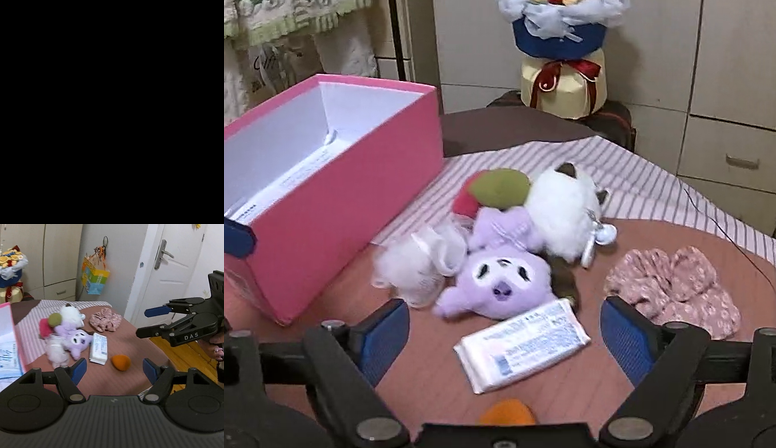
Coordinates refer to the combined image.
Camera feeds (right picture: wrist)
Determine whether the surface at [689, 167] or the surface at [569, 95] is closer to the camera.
The surface at [569, 95]
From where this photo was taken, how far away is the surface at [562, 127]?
64.3 centimeters
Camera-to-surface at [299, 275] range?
34.0 centimeters
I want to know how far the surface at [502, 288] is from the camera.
33.6 centimeters
